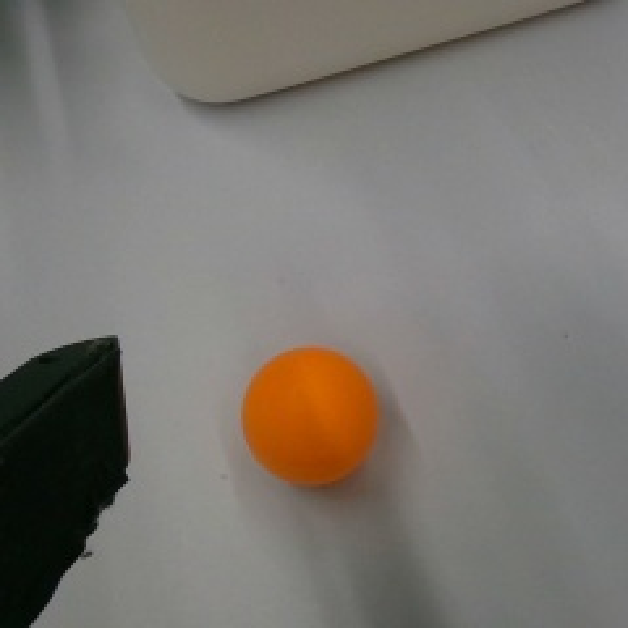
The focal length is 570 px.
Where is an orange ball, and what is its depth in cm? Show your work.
Position in the image: (310, 412)
Opposite edges: (311, 349), (311, 485)
Size in the image = 485 - 349 = 136 px
Real size ~ 3.8 cm
Distance = focal length * real size / size in the image = 570 * 3.8 / 136 = 15.9 cm
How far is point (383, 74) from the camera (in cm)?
26.1
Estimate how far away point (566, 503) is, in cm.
17.3
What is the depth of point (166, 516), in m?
0.175
